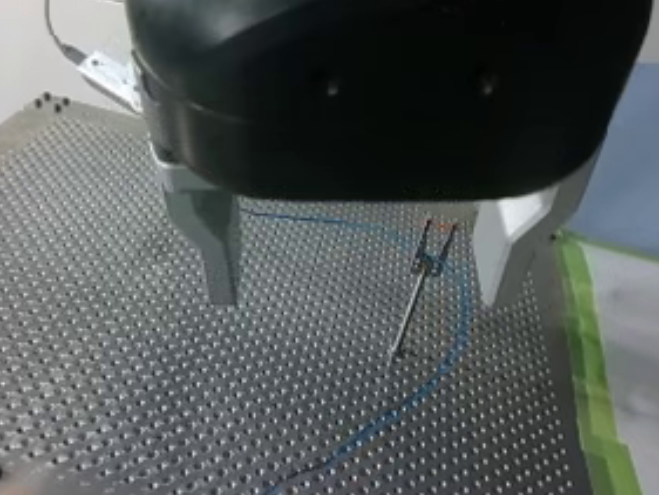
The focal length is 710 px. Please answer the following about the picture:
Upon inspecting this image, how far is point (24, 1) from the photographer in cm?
152.1

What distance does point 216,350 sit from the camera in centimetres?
71.3

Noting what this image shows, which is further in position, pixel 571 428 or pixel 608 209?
pixel 608 209

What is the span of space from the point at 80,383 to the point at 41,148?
453 mm

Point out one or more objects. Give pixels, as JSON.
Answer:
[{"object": "clip", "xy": [416, 296]}, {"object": "blue cable", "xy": [453, 353]}]

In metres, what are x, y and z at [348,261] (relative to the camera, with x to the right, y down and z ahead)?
(0.024, 0.018, 0.904)

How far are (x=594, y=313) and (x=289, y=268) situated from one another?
0.399 m

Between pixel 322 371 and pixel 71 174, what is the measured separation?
45.1cm

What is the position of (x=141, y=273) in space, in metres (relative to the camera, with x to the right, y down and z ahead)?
(-0.210, 0.029, 0.790)

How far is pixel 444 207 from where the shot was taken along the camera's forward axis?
108.7cm

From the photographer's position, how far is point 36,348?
26.06 inches

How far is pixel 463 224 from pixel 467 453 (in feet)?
1.471

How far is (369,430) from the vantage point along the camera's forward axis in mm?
670

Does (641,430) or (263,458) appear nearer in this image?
(263,458)

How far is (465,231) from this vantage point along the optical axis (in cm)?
103.7

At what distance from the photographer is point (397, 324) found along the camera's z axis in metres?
0.817

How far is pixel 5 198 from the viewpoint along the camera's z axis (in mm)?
854

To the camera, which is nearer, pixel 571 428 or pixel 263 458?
pixel 263 458
